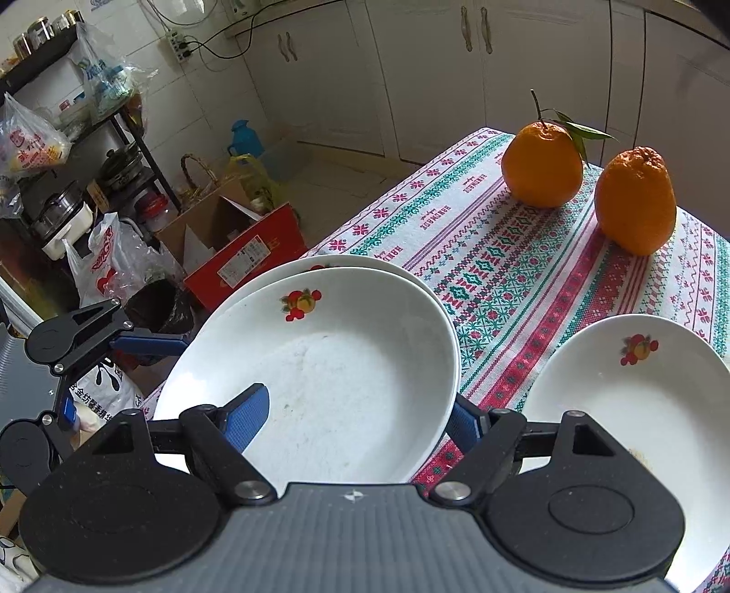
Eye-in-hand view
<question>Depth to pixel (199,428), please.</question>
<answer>3.1 in</answer>
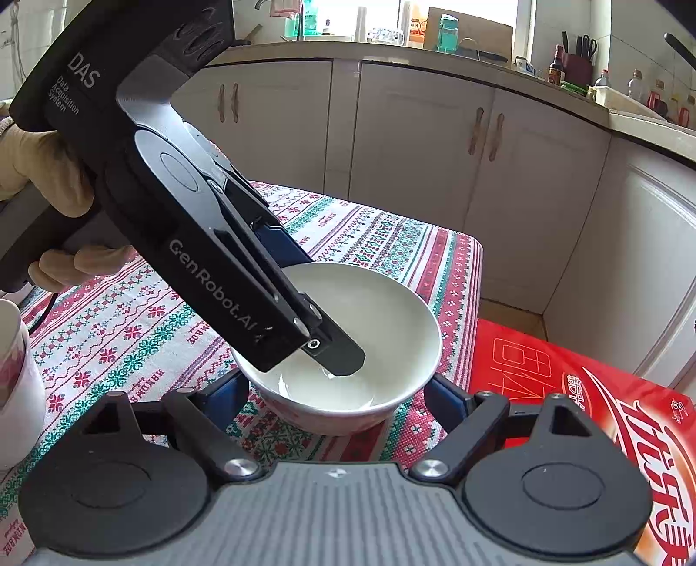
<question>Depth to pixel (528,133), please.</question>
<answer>27.2 in</answer>
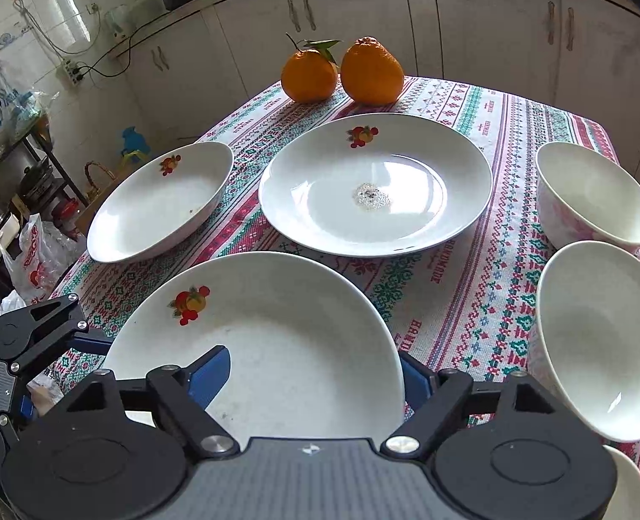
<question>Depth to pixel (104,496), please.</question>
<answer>1.2 in</answer>
